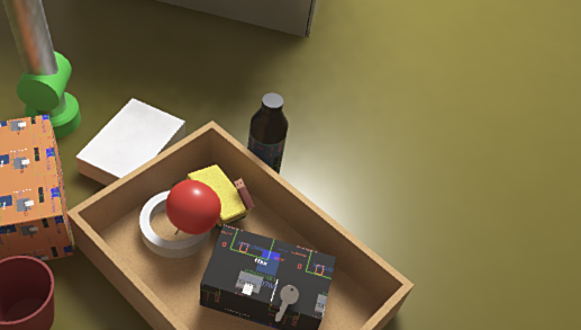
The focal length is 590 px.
Along the camera's viewing axis, the key seen at <287, 299> is 72.9 centimetres out.
Along the camera's viewing axis, the bottle seen at <269, 132> is 85.4 centimetres out.
Along the camera's viewing axis, the box seen at <261, 278> is 75.3 centimetres out.
Along the camera's viewing axis, the cup seen at <17, 297> is 74.3 centimetres out.
Along the camera's viewing axis, point <28, 41> is 80.6 centimetres out.
